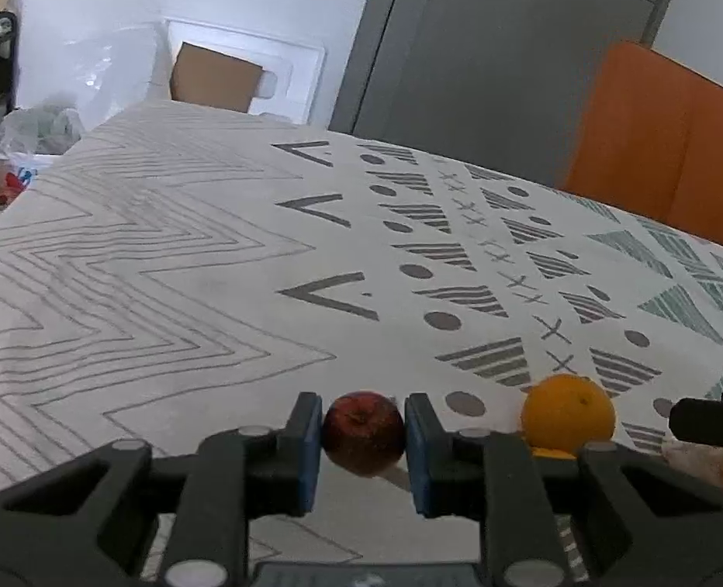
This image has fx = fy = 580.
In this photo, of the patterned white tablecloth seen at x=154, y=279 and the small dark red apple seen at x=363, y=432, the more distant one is the patterned white tablecloth.
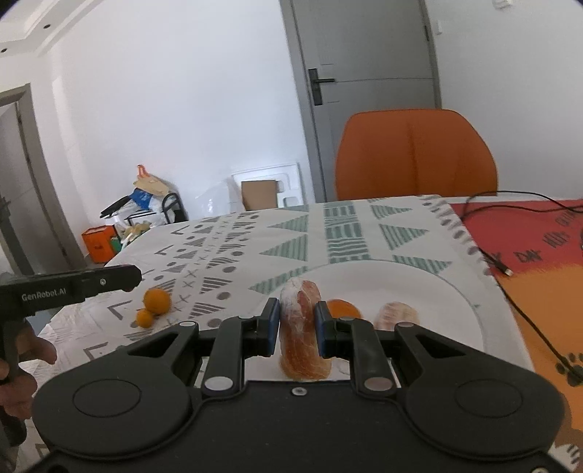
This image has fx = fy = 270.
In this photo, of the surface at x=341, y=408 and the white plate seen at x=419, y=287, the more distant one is the white plate seen at x=419, y=287.
